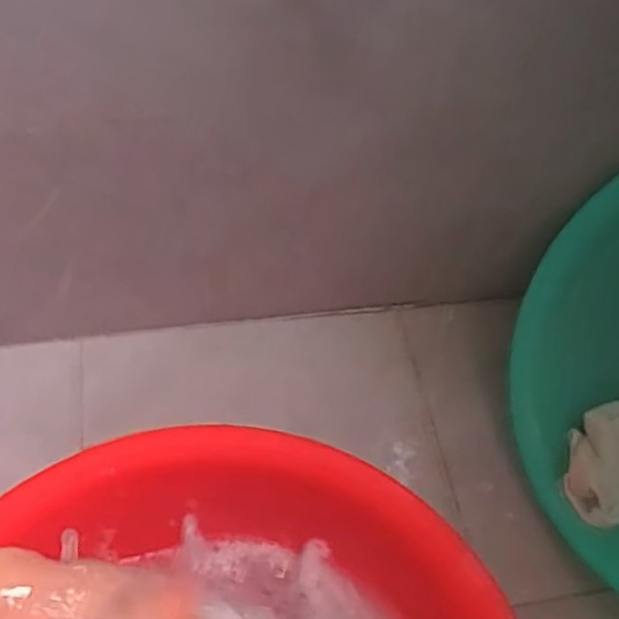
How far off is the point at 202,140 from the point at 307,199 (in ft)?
0.300

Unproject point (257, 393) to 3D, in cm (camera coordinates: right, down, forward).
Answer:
(-4.8, 7.7, 63.0)

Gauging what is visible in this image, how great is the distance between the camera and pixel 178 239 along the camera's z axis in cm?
54.9

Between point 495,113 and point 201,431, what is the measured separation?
284 mm

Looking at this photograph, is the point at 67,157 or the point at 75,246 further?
the point at 75,246

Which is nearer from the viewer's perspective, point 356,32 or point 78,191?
point 356,32

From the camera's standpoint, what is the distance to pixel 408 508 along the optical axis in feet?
1.413

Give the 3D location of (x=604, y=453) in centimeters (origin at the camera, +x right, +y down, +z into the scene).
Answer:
(23.8, 11.6, 55.2)

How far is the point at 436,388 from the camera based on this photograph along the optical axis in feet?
2.063

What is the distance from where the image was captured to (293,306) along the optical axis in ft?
2.108

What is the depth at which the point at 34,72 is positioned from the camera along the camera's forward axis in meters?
0.430

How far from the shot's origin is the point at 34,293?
0.566 m

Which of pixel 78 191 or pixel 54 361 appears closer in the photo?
pixel 78 191

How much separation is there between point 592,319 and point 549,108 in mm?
208

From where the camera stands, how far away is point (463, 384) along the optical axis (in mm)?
633

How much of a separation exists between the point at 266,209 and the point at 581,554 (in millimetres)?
363

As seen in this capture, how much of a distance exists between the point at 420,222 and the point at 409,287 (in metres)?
0.101

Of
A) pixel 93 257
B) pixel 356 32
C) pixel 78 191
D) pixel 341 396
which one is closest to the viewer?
pixel 356 32

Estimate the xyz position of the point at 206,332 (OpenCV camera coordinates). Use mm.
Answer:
(-95, 22, 645)

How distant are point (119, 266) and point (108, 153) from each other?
0.358 ft

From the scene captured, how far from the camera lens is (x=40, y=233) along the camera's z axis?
51.5cm

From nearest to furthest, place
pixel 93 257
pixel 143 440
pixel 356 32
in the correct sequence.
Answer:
pixel 356 32 → pixel 143 440 → pixel 93 257

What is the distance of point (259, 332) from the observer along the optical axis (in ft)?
2.131
